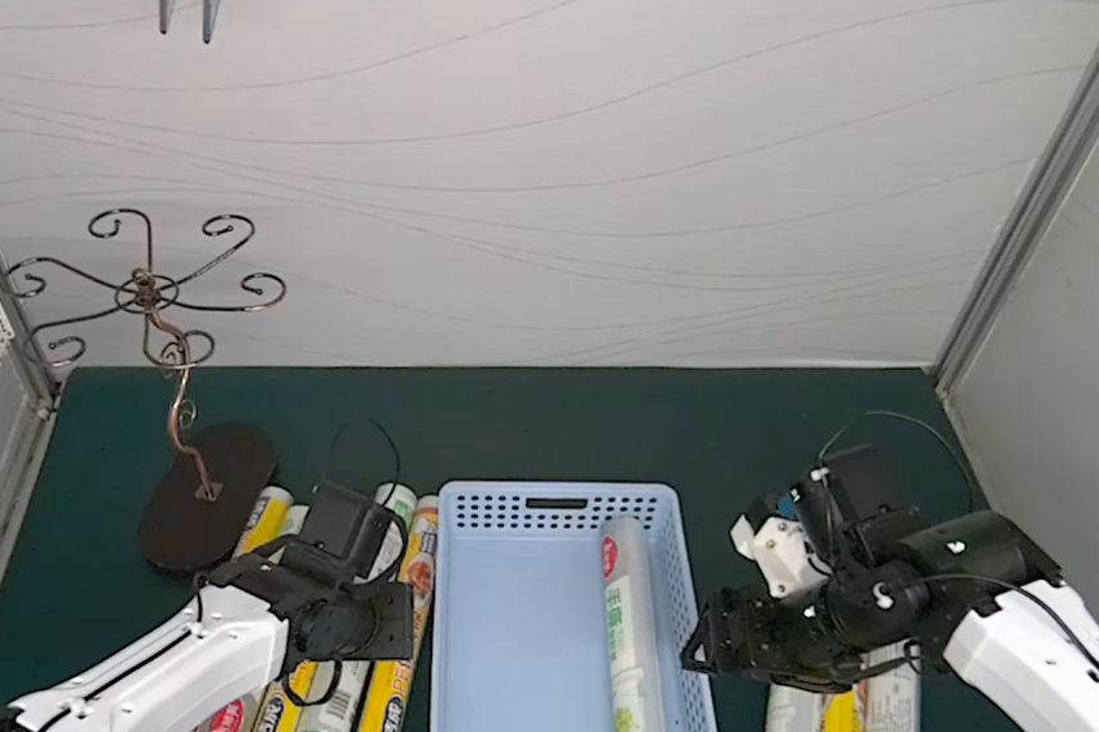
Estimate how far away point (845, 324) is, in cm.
122.0
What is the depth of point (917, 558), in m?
0.543
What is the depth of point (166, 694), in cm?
52.6
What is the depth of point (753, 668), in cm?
67.3
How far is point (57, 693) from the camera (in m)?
0.497
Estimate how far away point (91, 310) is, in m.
0.843
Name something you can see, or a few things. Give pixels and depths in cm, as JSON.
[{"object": "brown metal hook stand", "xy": [151, 297], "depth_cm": 85.8}]
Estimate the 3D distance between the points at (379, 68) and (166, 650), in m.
0.652
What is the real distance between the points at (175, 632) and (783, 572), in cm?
44.4
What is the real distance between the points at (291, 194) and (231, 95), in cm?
13.2
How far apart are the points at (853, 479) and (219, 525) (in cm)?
69.7
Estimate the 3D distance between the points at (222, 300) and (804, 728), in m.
0.665
